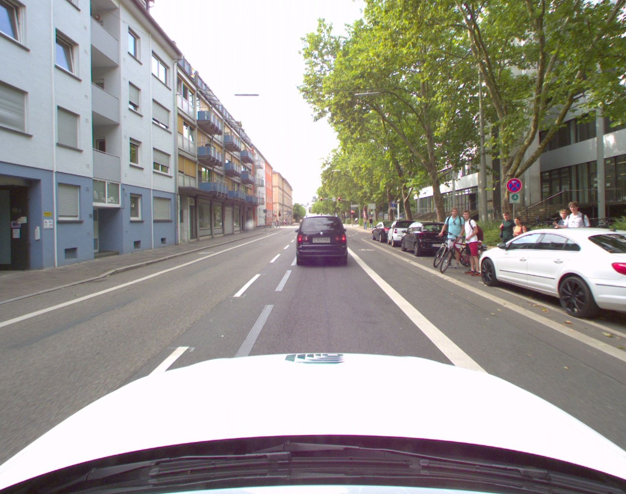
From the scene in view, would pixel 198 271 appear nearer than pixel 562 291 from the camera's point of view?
No

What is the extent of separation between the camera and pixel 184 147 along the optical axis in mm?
24852

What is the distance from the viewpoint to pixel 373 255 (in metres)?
15.6

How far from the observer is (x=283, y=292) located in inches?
303

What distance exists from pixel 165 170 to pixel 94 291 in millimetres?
15240

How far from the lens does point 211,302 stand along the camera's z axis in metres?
6.94

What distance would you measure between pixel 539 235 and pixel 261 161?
47969 mm

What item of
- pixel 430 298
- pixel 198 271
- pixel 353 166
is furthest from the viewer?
pixel 353 166

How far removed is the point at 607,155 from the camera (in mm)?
25475

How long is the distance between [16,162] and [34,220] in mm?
2022

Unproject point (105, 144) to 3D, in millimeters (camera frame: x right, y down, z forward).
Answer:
(-9921, -4808, 16507)

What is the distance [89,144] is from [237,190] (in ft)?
91.3

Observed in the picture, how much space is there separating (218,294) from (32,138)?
9287 mm

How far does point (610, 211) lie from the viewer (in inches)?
955

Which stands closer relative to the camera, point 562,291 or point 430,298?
point 562,291

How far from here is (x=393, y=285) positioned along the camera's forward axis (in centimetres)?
845

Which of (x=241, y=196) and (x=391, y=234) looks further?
(x=241, y=196)

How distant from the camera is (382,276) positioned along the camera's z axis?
9.71 metres

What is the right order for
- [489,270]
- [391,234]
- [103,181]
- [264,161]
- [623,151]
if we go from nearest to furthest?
[489,270], [103,181], [391,234], [623,151], [264,161]

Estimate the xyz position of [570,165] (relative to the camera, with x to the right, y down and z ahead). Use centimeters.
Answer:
(2133, -672, 2946)

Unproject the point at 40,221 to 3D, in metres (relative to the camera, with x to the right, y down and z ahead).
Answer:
(-9.20, -0.87, 11.89)

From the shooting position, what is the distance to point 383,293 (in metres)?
7.50

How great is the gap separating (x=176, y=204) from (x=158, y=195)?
237 cm
